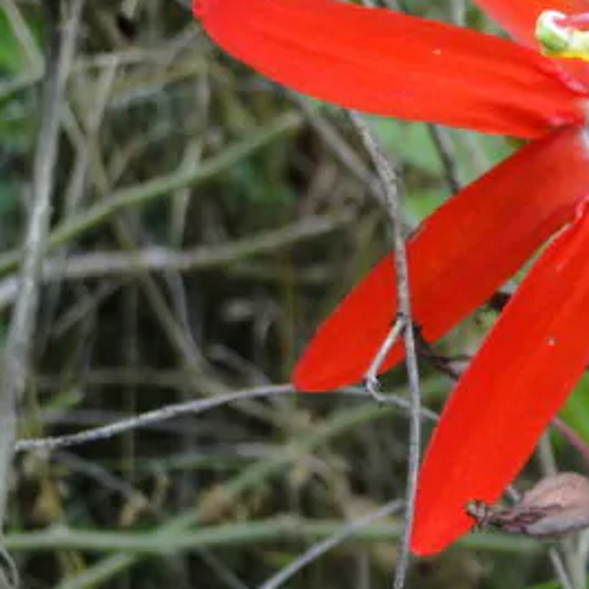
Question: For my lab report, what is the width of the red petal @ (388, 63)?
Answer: 9 mm.

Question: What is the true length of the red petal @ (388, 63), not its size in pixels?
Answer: 37 mm.

